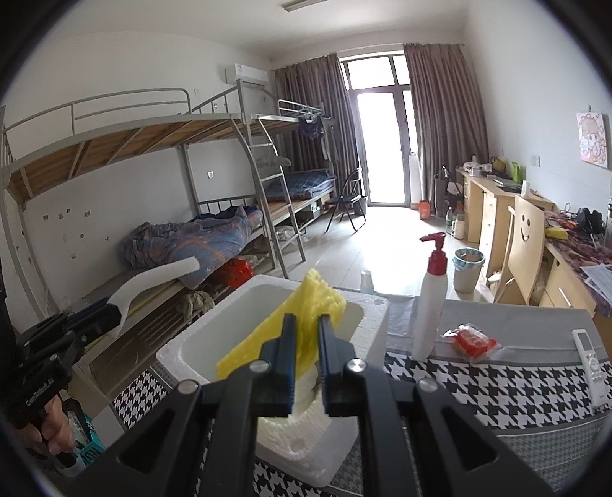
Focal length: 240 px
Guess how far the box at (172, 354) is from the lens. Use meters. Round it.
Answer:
Somewhere near 0.19 m.
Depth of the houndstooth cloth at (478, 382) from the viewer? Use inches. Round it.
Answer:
About 10 in from the camera.
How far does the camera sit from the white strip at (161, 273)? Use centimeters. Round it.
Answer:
It's roughly 15 cm from the lens.
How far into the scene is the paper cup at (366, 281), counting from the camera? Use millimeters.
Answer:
Around 347 mm.
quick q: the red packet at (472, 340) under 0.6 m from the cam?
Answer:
yes
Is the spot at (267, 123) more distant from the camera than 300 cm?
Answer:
no
